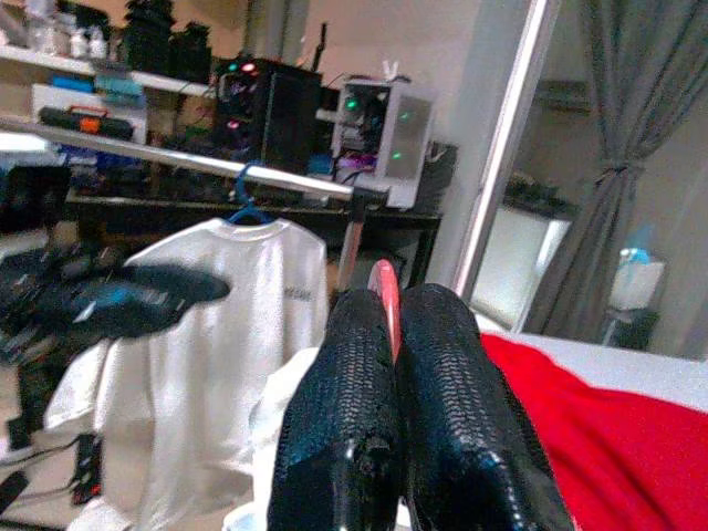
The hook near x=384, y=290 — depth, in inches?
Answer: 3.6 inches
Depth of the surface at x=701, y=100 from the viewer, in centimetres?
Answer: 127.2 centimetres
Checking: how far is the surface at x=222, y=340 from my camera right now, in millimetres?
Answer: 731 millimetres
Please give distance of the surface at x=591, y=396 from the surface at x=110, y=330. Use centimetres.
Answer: 58.9 centimetres
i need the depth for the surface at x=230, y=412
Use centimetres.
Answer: 77.0 centimetres
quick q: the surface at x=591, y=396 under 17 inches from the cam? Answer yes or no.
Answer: no
